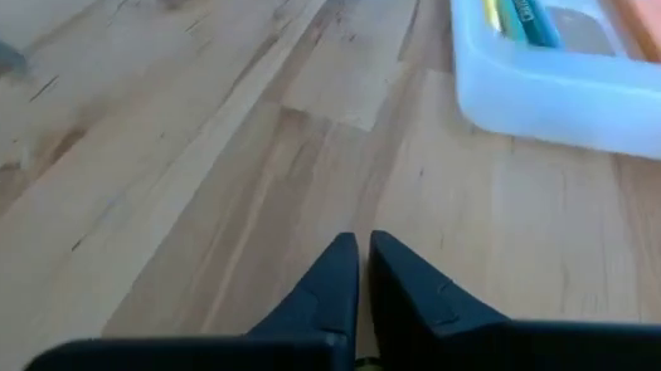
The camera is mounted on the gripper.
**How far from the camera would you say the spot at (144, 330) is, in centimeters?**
9.5 cm.

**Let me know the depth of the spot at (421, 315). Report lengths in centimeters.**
6.3 cm.

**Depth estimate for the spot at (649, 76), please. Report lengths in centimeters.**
12.9 cm.

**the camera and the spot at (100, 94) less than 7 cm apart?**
No.

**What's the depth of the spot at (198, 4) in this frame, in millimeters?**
190 mm.

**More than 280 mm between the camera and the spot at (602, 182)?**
No.

